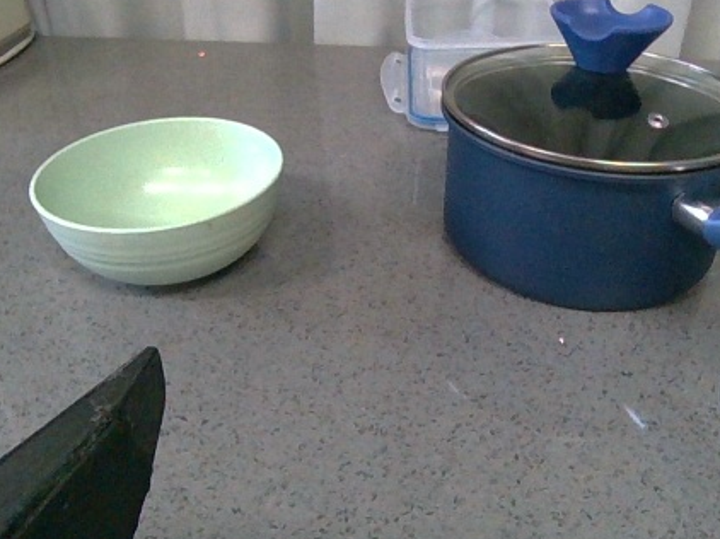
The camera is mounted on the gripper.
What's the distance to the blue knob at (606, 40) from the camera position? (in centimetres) 33.0 centimetres.
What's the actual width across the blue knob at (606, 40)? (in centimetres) 4.6 centimetres.
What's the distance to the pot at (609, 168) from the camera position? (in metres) 0.301 metres.
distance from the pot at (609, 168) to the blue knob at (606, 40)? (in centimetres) 7.1 centimetres.
